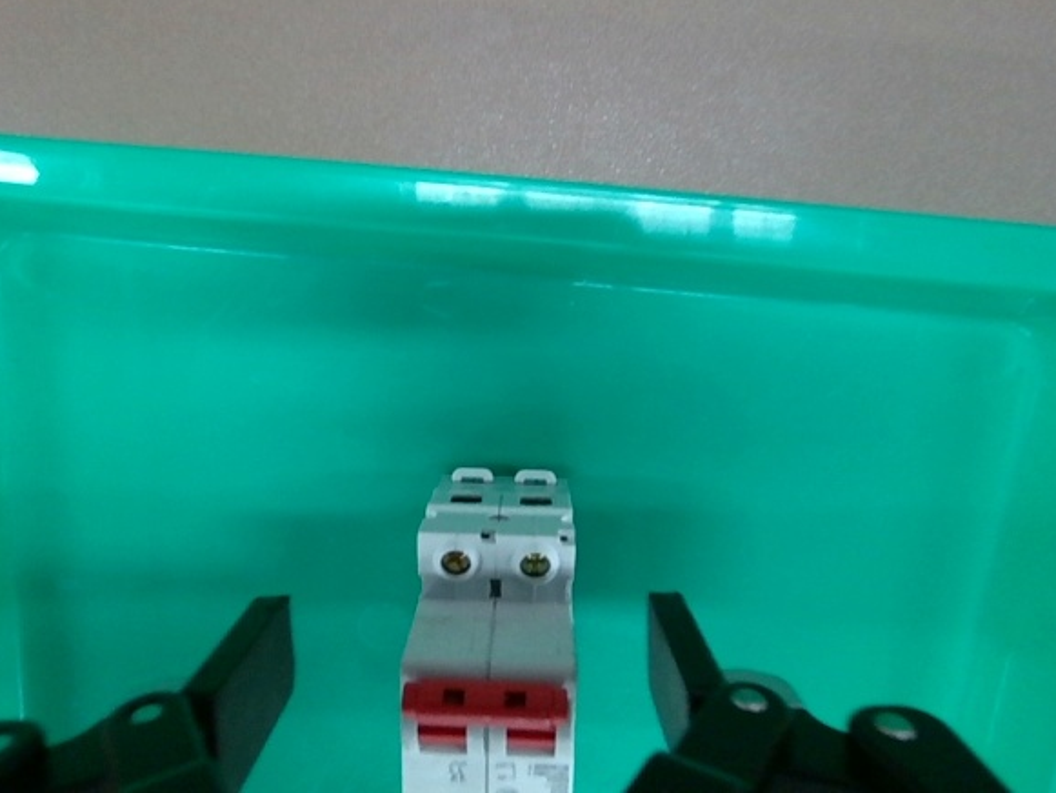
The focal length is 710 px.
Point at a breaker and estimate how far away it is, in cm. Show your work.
Pixel: (488, 661)
Endpoints: (411, 630), (573, 630)
Apparent size = 573 − 411 = 162 px
Physical size ≈ 3.4 cm
Distance from the camera = focal length × physical size / apparent size = 710 × 3.4 / 162 = 14.9 cm
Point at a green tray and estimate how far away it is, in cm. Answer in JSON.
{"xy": [213, 366], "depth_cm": 19.4}
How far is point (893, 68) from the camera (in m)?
0.17
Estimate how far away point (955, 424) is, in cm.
18.9
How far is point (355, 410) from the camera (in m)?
0.20
